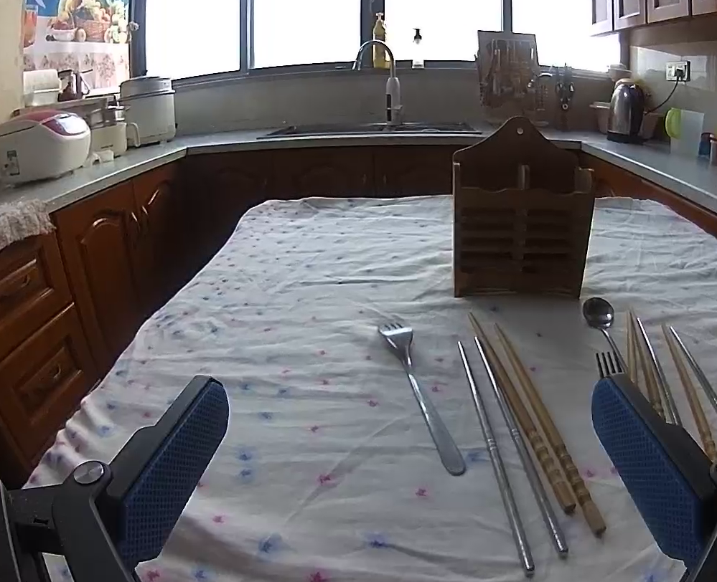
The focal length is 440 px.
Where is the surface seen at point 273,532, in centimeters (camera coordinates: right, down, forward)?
(-5.1, 13.6, 22.0)

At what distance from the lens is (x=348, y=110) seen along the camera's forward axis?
6.383 ft

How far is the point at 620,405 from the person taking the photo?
0.09m

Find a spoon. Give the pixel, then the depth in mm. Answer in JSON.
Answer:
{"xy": [600, 315], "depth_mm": 385}

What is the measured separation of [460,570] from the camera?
0.19m

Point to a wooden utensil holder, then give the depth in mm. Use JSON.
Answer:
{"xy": [521, 220], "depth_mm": 422}

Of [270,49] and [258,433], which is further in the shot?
[270,49]

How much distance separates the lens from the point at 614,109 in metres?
1.37

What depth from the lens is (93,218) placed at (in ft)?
3.37

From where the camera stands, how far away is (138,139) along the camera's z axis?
5.076 feet

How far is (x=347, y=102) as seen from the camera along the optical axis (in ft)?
6.34

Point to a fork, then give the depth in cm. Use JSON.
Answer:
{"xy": [423, 399], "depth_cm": 32.0}

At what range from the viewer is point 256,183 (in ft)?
4.97

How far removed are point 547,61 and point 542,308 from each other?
1998 mm

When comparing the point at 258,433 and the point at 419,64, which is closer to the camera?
the point at 258,433

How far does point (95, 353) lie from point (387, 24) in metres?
1.88

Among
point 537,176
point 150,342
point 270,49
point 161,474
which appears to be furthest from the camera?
point 270,49

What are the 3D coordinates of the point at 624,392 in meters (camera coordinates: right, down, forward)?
(0.062, 0.026, 0.090)

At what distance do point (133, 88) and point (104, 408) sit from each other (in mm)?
1737

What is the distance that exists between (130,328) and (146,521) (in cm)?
132.7
